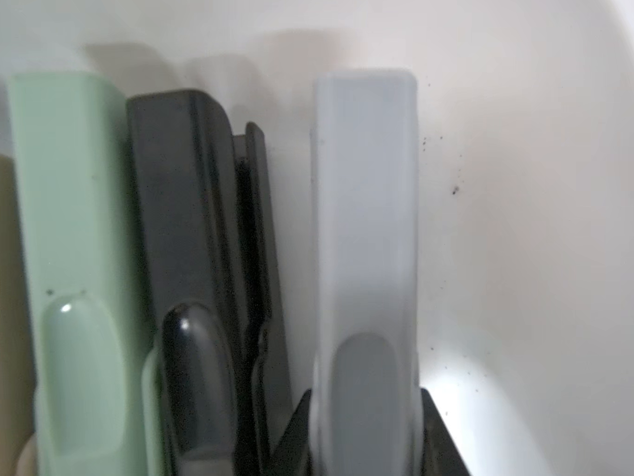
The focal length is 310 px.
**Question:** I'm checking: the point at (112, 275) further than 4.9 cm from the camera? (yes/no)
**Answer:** yes

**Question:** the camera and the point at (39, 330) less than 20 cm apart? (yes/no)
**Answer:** yes

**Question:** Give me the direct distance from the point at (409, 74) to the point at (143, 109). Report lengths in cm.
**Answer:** 6.3 cm

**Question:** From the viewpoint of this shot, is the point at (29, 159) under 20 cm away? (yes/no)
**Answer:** yes

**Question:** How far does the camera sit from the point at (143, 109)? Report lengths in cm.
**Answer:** 8.1 cm

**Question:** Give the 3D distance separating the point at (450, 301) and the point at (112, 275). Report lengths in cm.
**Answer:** 10.5 cm

